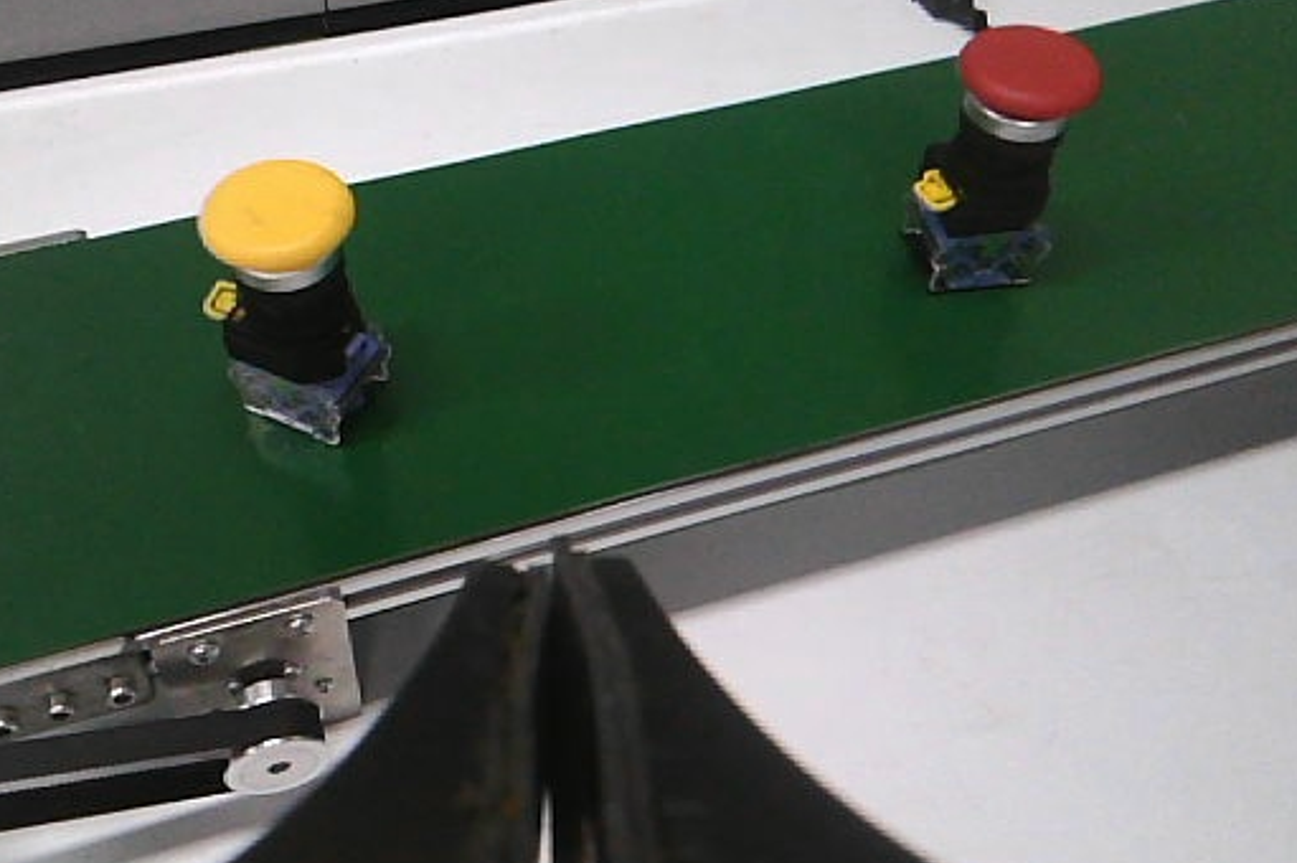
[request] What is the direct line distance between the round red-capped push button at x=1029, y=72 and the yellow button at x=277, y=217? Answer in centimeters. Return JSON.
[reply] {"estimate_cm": 20.3}
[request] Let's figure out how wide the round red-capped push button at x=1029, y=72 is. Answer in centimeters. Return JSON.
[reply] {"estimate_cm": 3.5}
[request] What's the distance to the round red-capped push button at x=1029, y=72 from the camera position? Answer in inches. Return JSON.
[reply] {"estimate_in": 13.3}
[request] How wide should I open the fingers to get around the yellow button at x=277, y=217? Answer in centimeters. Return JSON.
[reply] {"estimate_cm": 3.7}
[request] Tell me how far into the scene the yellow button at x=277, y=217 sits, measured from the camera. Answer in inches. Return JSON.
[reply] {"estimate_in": 11.8}
